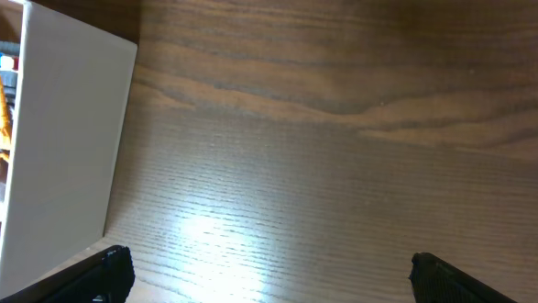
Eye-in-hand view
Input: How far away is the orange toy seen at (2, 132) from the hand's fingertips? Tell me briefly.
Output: Looks like 22.4 centimeters.
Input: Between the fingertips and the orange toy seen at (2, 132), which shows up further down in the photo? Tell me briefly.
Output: The fingertips are further down in the photo.
